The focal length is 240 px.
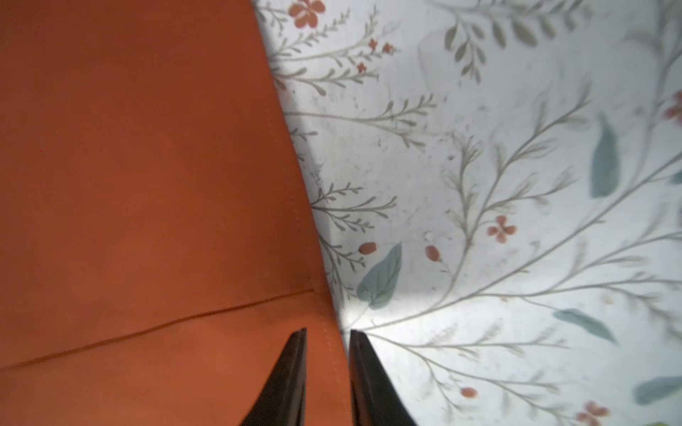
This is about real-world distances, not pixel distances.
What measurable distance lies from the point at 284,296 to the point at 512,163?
0.407ft

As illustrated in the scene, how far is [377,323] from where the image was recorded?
0.123m

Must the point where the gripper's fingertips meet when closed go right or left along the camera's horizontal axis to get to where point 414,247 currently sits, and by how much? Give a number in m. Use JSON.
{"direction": "right", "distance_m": 0.040}

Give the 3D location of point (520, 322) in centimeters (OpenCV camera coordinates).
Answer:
(9.4, 5.2, 11.9)

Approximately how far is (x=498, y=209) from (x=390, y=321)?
2.88 inches

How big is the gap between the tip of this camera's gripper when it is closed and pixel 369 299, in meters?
0.033

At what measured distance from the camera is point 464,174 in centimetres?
11.2

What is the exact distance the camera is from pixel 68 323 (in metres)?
0.113

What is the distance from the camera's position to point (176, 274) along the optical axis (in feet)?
0.376

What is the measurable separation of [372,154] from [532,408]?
14.7 centimetres

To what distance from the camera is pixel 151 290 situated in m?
0.114

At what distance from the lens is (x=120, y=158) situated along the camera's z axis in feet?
0.349

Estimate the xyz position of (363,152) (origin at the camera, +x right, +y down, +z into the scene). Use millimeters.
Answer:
(15, -25, 113)

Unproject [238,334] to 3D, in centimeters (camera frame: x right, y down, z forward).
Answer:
(-4.7, 5.9, 12.1)

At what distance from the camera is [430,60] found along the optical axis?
10.7 cm

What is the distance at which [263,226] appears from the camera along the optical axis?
0.116 metres

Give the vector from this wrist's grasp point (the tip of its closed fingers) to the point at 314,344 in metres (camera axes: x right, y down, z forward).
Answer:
(-0.009, 0.014, 0.028)

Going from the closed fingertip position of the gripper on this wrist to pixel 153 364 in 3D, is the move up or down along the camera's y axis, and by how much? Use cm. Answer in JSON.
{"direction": "down", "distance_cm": 2.1}

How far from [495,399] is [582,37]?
6.48 inches

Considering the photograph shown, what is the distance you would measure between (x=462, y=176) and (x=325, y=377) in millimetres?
117

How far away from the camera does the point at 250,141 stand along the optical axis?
0.110 metres

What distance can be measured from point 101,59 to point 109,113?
0.073 feet
